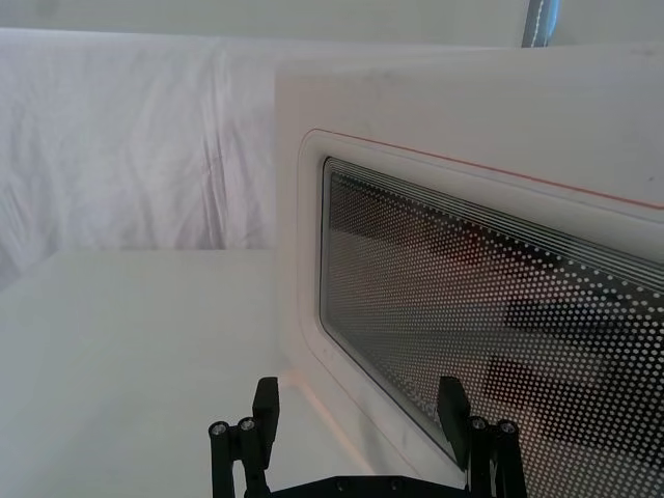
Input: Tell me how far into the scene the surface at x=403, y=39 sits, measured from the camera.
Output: 82.7 centimeters
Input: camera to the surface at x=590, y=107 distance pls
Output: 11.6 centimeters
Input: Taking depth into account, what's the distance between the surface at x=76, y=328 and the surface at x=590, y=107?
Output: 48.0 centimeters
